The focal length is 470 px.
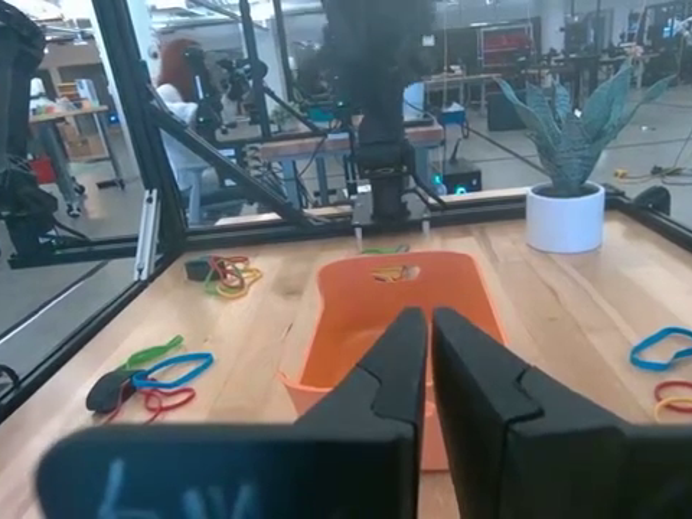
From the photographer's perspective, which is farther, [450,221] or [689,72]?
[689,72]

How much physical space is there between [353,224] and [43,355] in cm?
42.6

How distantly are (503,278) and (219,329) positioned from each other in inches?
12.98

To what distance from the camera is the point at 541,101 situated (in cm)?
58.6

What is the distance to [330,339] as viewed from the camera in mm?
424

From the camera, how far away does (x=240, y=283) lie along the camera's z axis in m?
0.633

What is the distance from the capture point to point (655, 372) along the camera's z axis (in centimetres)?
35.2

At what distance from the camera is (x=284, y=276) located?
64.5 centimetres

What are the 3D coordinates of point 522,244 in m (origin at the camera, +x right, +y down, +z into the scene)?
(0.247, -0.021, 0.639)

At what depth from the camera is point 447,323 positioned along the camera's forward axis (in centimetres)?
9.4

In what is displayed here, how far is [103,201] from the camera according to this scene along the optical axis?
3.788 metres

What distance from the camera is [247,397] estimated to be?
1.315 ft

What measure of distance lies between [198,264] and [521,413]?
0.662 meters

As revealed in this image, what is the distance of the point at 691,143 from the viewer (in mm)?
3533

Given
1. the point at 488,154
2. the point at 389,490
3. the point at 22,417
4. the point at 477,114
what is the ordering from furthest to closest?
the point at 477,114 > the point at 488,154 > the point at 22,417 > the point at 389,490

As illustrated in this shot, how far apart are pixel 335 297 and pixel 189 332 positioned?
0.186 meters

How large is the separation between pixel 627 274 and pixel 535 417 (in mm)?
543

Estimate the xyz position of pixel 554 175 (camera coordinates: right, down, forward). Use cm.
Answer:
(27.0, -10.9, 58.7)

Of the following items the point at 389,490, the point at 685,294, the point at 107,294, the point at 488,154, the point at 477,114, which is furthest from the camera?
the point at 477,114

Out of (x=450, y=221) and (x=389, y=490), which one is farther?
(x=450, y=221)

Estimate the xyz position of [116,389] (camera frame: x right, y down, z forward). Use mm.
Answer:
(-195, 111, 415)

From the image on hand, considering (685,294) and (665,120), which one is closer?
(685,294)

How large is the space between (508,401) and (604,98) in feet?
1.952
